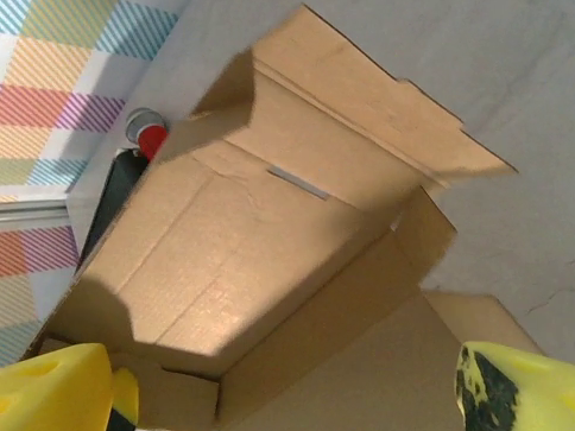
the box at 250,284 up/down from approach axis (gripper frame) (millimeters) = down by 105
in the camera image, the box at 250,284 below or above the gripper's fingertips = above
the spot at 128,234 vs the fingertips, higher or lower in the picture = higher
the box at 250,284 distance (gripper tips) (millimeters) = 195
